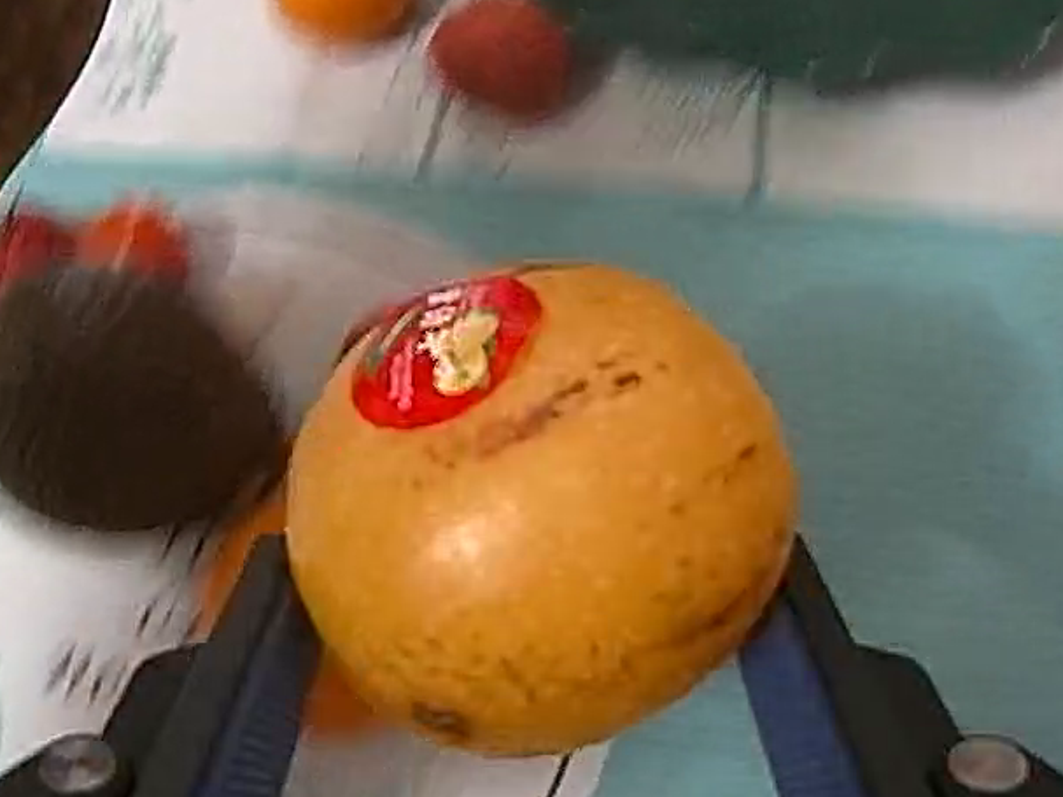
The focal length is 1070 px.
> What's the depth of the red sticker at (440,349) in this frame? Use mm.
96 mm
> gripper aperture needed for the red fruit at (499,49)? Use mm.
34 mm
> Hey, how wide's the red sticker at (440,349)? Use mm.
19 mm
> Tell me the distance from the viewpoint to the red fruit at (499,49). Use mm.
243 mm
